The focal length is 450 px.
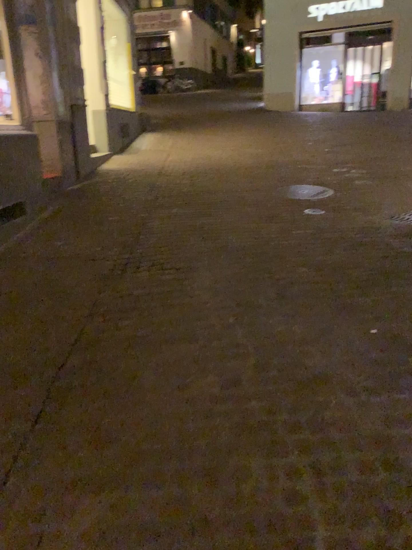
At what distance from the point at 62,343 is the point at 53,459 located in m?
0.87

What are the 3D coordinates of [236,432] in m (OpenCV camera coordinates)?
(0.13, 0.66, 1.84)

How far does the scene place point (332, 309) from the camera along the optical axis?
110 inches

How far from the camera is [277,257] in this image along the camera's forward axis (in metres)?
3.58

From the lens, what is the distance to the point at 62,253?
149 inches

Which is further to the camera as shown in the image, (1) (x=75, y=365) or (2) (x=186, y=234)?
(2) (x=186, y=234)

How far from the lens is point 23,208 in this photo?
15.5ft

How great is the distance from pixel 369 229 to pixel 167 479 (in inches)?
126

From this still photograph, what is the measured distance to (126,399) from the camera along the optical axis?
6.74 ft

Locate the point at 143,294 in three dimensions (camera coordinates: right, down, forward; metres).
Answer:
(-0.42, 0.17, 3.08)

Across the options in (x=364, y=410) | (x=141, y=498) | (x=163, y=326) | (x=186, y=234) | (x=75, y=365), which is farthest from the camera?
(x=186, y=234)

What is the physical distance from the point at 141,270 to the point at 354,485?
7.37 feet

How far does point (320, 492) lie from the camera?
156 cm

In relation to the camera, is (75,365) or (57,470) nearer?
(57,470)

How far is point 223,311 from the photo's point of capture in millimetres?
2803

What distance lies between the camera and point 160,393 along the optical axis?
2086 millimetres

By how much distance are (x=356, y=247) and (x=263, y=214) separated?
3.91ft

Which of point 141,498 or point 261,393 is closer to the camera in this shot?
point 141,498

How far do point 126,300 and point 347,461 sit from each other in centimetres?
176

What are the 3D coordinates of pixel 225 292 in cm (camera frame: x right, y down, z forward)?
(14, 16, 305)

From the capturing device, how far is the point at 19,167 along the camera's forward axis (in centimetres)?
452

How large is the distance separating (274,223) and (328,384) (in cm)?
249

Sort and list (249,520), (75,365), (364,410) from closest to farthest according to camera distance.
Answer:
(249,520) → (364,410) → (75,365)
